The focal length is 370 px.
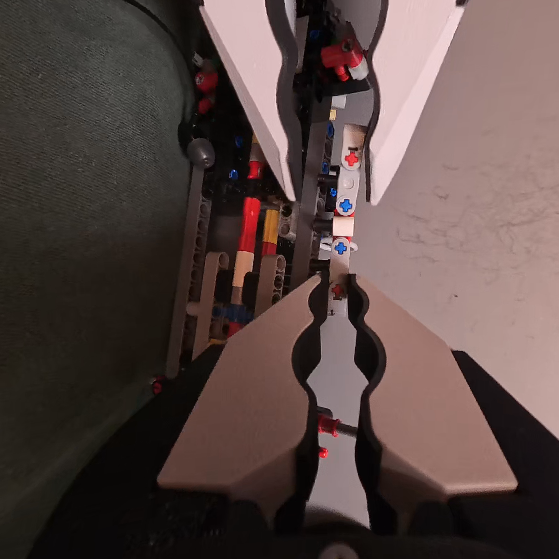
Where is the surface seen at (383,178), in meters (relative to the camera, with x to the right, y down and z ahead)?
(0.040, -0.036, 0.134)

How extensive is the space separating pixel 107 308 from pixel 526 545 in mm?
153

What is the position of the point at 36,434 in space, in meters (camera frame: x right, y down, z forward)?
(-0.081, 0.055, 0.140)

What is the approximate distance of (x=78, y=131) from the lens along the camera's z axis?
0.482ft

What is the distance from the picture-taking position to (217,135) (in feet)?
0.615

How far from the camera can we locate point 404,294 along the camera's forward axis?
187 mm

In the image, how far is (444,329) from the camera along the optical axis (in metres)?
0.176

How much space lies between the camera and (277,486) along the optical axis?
67 mm

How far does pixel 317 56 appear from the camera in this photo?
163 millimetres

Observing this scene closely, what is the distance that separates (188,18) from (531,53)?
16.8cm

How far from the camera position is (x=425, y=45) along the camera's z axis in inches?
4.08

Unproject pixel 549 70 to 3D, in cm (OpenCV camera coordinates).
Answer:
(13.4, -10.2, 16.8)

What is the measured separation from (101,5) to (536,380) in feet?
0.778

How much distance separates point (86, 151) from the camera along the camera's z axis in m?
0.149

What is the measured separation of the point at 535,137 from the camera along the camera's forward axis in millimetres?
167
